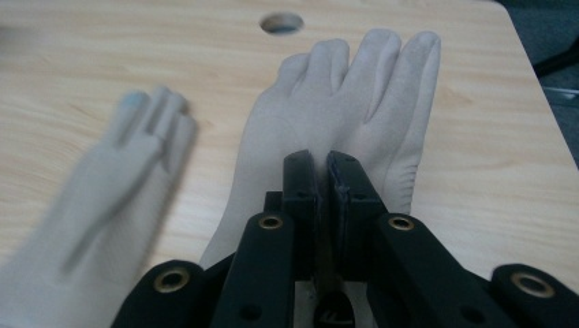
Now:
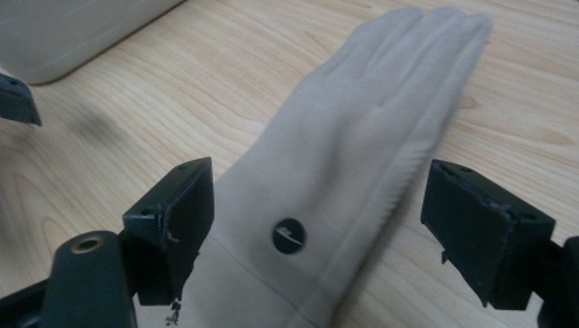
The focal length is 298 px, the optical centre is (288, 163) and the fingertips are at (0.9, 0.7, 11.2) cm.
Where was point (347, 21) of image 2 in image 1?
[108, 86]
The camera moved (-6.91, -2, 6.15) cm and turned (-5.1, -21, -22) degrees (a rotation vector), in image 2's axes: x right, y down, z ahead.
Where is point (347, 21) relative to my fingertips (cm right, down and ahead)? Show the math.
Match in image 1: (108, 86)
Lens distortion: small
With the camera's turn undone = (108, 86) rotated by (5.1, 21, 22) degrees = (270, 31)
Disparity in x = 270 − 347 = -77 px
Pixels from centre = 270 − 288 = -18 px
Depth = (focal length × move right − pixels from centre × move ahead) ÷ disparity = (298 × (-6.91) − (-18) × 6.15) ÷ (-77) = (-2059.18 − (-110.7)) ÷ (-77) = -1948.48 ÷ (-77) = 25.3 cm
Right of the camera = (x − centre x) × depth ÷ focal length = (347 − 288) × 25.3 ÷ 298 = 5.0 cm
Down from the camera = (y − centre y) × depth ÷ focal length = (21 − 163) × 25.3 ÷ 298 = -12.1 cm
Offset = (right, down, depth) − fingertips = (5.0, -12.1, 25.3) − (0.9, 0.7, 11.2) = (4.1, -12.8, 14.1) cm
Would closing now pinch that exact spot? no
